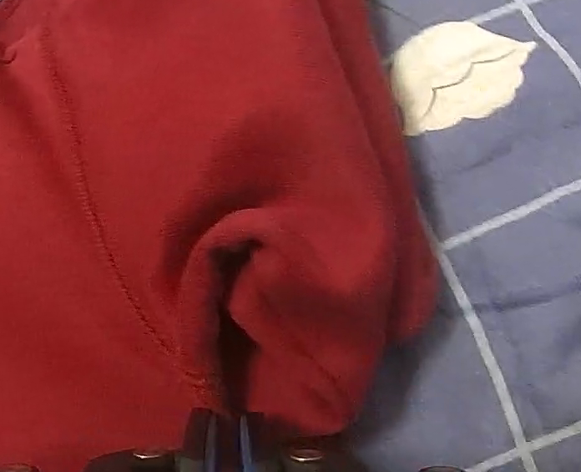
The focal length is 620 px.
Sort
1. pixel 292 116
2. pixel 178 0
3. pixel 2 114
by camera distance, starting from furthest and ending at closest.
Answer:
pixel 2 114
pixel 178 0
pixel 292 116

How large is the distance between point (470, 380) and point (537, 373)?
2.1 centimetres

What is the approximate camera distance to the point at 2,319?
0.21 m

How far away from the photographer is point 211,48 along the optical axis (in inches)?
7.67

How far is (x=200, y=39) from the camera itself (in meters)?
0.20

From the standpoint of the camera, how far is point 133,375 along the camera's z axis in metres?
0.20

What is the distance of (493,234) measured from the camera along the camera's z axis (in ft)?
0.62

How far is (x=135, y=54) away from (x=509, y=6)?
134 millimetres

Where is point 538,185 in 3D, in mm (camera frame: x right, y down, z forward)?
(79, -17, 188)

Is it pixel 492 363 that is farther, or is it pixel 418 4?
pixel 418 4

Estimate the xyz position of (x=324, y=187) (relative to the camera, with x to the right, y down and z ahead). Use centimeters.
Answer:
(0.9, -1.3, 17.2)

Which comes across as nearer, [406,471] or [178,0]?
[406,471]

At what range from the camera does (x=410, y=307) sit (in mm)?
177

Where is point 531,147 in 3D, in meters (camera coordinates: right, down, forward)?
(0.078, -0.029, 0.191)

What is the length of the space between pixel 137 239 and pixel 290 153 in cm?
5.8

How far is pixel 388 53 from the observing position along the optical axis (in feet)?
0.70

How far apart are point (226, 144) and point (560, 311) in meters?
0.11

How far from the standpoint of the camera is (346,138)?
173mm

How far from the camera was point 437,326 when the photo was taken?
0.19m

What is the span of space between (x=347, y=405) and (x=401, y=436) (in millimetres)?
35

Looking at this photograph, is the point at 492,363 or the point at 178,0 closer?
the point at 492,363

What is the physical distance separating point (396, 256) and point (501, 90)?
0.07m

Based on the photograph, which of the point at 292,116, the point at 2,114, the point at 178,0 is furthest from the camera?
the point at 2,114
